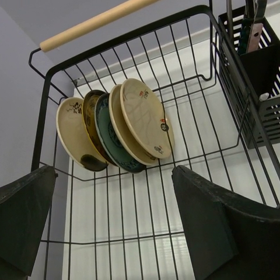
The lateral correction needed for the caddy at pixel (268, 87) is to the right.
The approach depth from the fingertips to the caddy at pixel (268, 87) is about 0.173 m.
